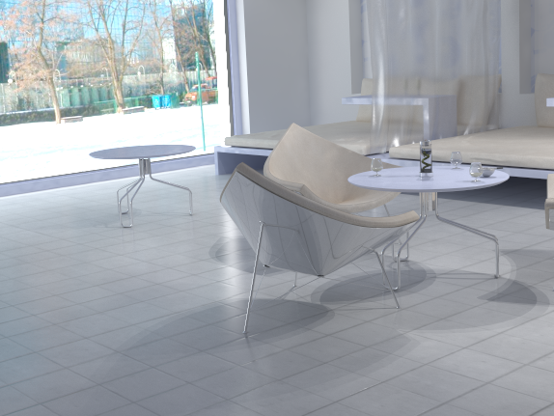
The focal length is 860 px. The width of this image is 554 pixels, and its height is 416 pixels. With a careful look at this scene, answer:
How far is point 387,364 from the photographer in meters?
3.38

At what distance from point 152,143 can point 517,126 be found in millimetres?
4881

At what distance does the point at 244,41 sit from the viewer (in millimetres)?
9822

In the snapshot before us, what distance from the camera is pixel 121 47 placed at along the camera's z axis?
1073cm

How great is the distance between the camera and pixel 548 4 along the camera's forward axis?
8311mm

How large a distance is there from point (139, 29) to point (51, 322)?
743 cm

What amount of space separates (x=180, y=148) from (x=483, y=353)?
3.67 meters

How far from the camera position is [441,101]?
788cm

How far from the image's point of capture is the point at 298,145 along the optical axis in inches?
221

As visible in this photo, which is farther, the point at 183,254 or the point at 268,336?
the point at 183,254

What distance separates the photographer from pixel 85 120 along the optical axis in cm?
1049

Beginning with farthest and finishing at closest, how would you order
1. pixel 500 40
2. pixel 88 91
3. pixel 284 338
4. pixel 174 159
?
pixel 88 91
pixel 174 159
pixel 500 40
pixel 284 338

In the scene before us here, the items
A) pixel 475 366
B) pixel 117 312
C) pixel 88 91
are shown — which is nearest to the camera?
pixel 475 366

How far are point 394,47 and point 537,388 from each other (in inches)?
184

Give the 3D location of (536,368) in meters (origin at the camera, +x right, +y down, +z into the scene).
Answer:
(0.97, 0.60, 3.29)

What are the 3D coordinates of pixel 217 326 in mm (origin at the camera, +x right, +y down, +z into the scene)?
(-272, 541, 3916)

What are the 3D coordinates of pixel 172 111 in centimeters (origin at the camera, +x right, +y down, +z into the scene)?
(-140, -129, 1137)

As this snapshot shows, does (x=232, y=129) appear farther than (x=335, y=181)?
Yes

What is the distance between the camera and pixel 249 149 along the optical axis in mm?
8475

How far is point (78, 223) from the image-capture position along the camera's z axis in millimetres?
6571

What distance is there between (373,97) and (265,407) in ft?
15.3

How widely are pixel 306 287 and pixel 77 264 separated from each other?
5.07ft

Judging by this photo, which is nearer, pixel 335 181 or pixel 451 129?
pixel 335 181
